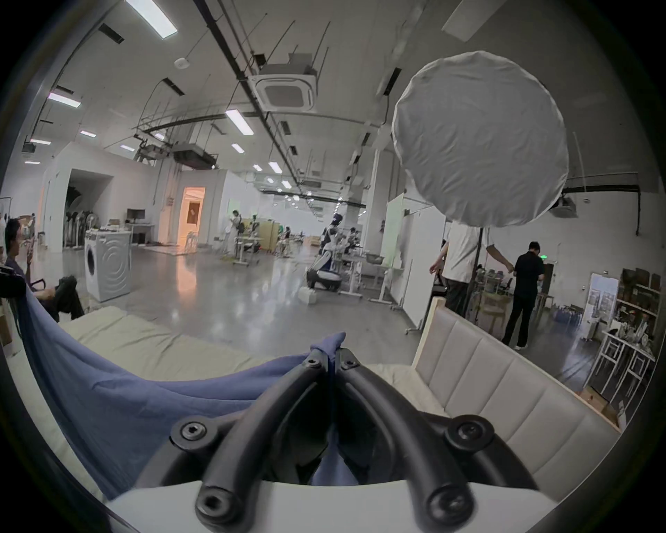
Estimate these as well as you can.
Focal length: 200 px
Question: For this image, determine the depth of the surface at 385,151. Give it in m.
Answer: 5.38

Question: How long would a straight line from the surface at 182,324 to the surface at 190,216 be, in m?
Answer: 6.12

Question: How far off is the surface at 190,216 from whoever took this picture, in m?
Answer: 5.89

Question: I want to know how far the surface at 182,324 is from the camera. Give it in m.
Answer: 1.63

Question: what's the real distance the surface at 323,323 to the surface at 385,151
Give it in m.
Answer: 5.54

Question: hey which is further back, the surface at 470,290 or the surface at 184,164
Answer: surface at 184,164

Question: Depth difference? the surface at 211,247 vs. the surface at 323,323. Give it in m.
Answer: 3.58

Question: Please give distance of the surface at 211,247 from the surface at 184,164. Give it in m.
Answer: 3.28

